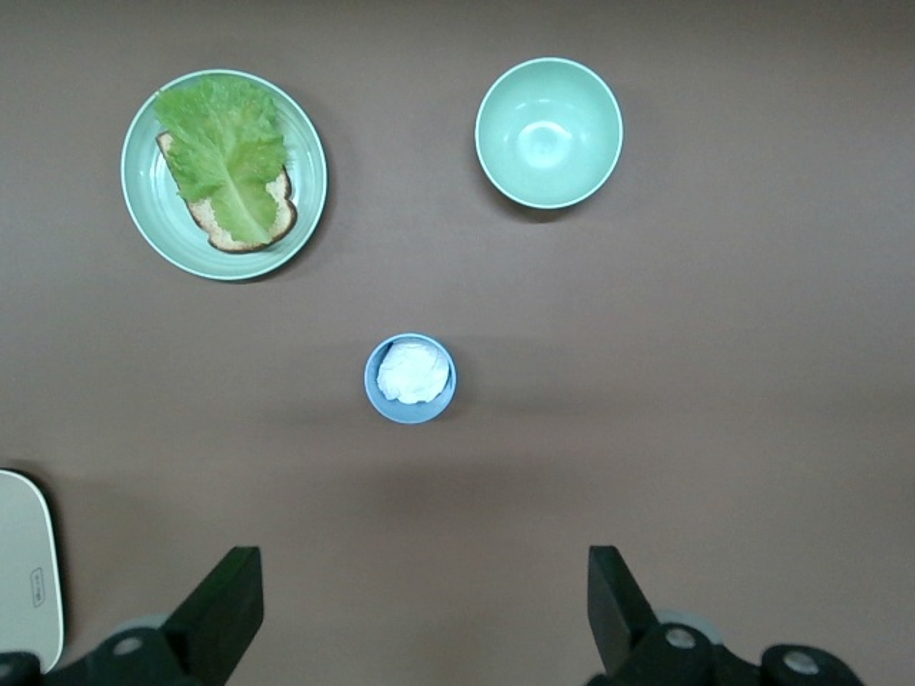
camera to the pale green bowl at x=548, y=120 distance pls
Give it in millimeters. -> approximately 536 mm
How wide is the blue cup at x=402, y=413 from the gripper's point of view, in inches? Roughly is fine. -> approximately 4 in
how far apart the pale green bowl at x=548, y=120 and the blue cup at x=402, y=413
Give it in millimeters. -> approximately 321 mm
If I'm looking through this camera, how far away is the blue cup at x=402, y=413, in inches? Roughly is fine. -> approximately 22 in
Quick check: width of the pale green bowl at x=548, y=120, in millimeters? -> approximately 134 mm
